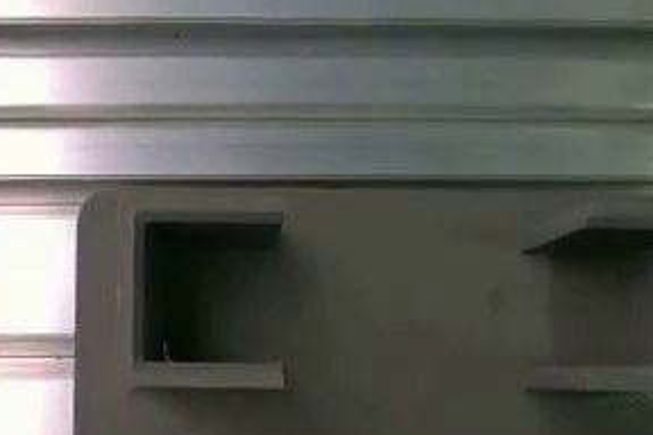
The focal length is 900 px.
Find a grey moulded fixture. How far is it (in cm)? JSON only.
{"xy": [647, 275], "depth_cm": 21.0}
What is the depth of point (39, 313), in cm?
22.5
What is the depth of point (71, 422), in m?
0.223
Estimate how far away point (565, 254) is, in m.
0.216
